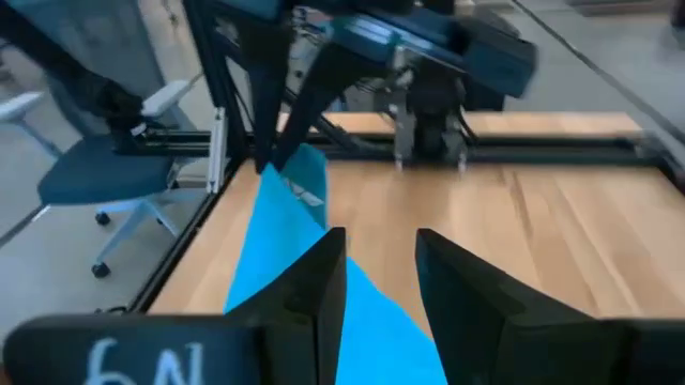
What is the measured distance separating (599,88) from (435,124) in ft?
9.713

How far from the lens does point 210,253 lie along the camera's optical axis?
1.628 feet

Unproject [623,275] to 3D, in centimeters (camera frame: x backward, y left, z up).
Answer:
(-42.7, -34.9, -10.4)

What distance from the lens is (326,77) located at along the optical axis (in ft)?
0.497

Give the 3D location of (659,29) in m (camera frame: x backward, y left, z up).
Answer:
(-3.702, -3.404, 1.723)

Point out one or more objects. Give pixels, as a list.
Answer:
- hanging towel (294, 231)

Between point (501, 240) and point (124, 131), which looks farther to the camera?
point (124, 131)

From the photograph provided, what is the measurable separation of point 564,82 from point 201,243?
10.668 ft

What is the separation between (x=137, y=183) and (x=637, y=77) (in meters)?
3.690

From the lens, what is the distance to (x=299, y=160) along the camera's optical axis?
0.599ft

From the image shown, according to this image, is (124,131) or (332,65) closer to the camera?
(332,65)

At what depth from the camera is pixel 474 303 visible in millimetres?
69

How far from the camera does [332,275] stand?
0.262 ft

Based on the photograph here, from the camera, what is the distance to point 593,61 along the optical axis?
10.487 feet

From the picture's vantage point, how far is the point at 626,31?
3.794 meters

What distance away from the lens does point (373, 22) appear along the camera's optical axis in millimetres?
144

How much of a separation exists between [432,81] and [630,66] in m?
3.617

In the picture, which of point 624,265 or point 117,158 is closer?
point 624,265
